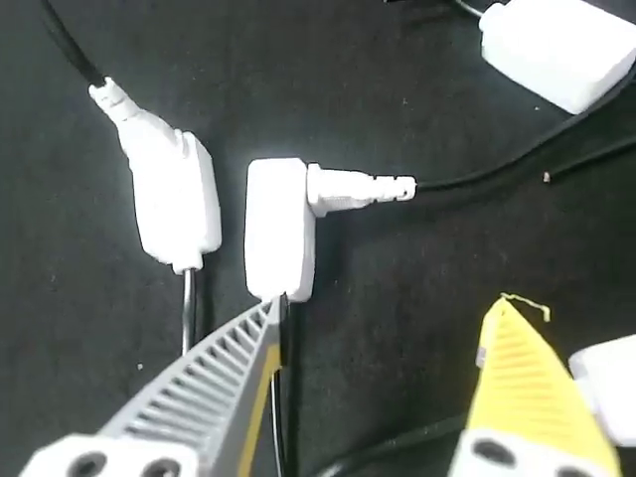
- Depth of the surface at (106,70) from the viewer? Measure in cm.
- About 23.3cm from the camera.
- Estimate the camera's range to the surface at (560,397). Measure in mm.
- It's 91mm away.
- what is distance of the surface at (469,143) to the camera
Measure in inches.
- 6.9in.
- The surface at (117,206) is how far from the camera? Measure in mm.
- Close to 205mm.
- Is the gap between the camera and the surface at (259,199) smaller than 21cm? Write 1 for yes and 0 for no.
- 1
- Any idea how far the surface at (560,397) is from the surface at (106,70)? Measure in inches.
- 9.4in
